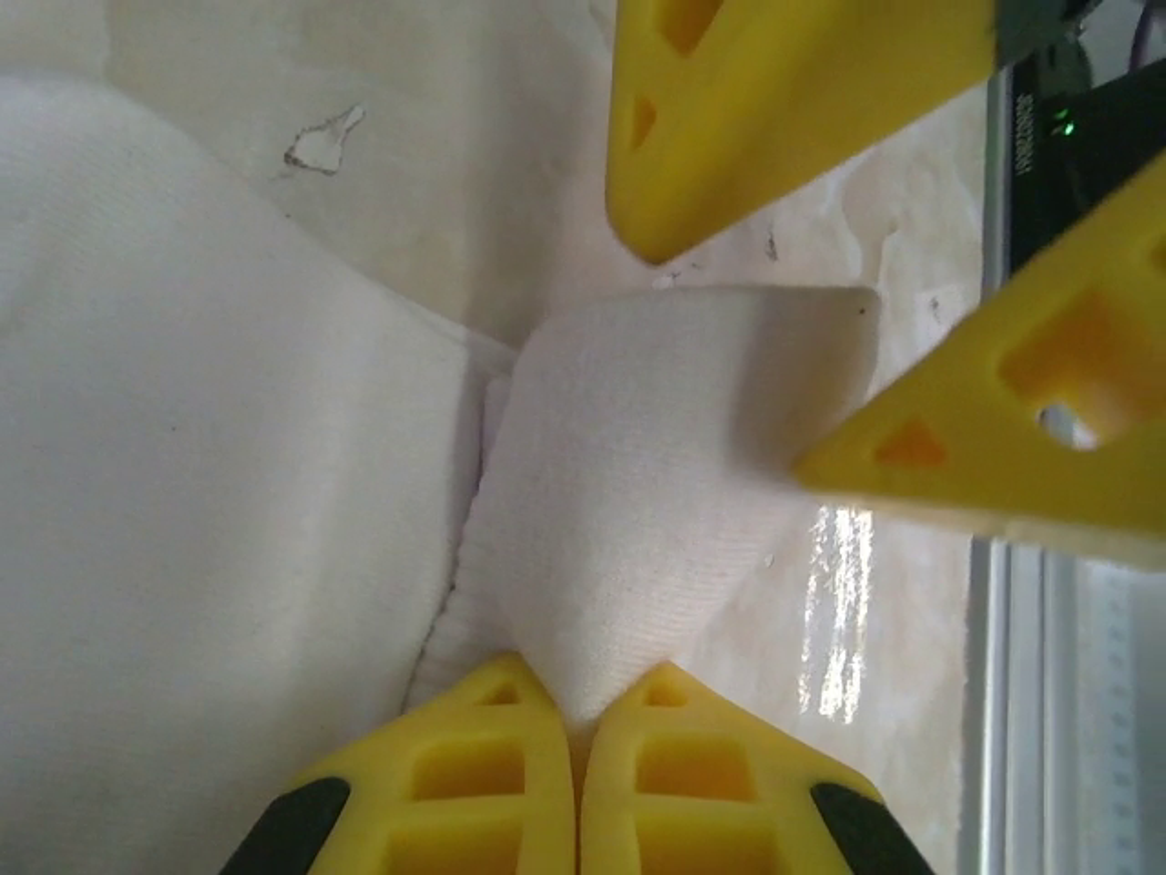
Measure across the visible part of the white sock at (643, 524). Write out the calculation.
Actual span ≈ 5.2 cm
Edges: (577, 730), (720, 287)
Apparent span = √((720 − 577)² + (730 − 287)²) = 466 px
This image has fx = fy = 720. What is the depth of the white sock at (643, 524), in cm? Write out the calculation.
Distance from the camera = focal length × actual span ÷ apparent span = 720 × 5.2 ÷ 466 = 8.0 cm
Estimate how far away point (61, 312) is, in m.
0.083
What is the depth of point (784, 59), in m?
0.084
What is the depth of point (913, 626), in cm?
19.6
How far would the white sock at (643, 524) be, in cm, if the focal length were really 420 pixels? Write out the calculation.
Distance from the camera = focal length × actual span ÷ apparent span = 420 × 5.2 ÷ 466 = 4.7 cm
